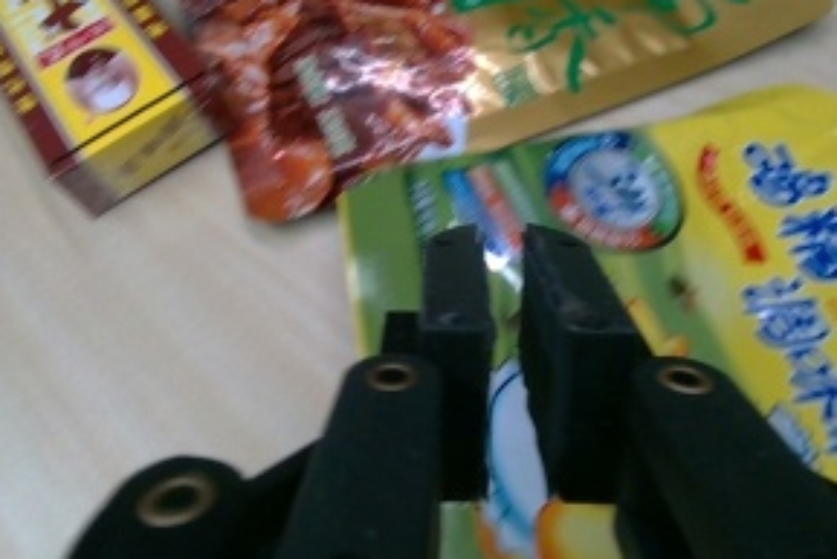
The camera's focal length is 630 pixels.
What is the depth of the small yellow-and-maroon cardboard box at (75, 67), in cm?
20.4
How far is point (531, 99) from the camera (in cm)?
22.2
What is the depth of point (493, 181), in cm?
18.5
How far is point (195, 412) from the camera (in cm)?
17.1
